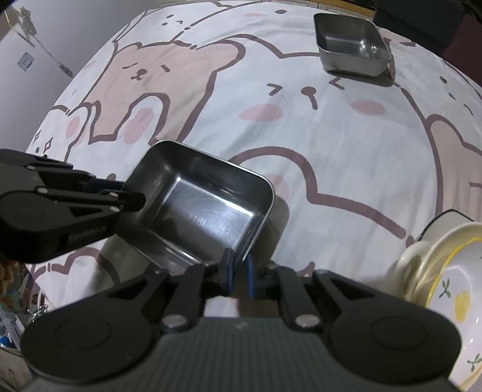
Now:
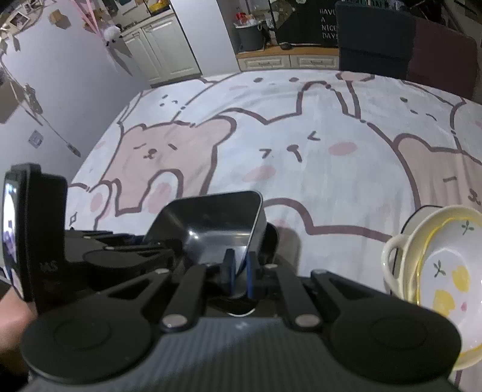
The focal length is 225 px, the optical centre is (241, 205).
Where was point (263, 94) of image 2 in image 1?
[284, 26]
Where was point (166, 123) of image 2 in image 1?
[164, 43]
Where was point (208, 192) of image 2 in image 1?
[195, 125]
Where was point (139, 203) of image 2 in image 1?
[115, 130]
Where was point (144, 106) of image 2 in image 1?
[144, 24]
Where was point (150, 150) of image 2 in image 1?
[140, 70]
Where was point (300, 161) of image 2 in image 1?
[315, 109]
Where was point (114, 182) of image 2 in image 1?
[94, 105]
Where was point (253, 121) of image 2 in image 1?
[266, 51]
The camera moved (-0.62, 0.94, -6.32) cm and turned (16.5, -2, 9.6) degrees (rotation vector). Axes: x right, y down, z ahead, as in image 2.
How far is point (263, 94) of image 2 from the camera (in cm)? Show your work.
Match in image 1: (284, 26)
Lens distortion: too large to triangulate
Depth by eye ~ 44.7 cm
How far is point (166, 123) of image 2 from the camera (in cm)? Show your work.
Match in image 1: (164, 43)
Lens distortion: too large to triangulate
Depth by eye ~ 48.4 cm
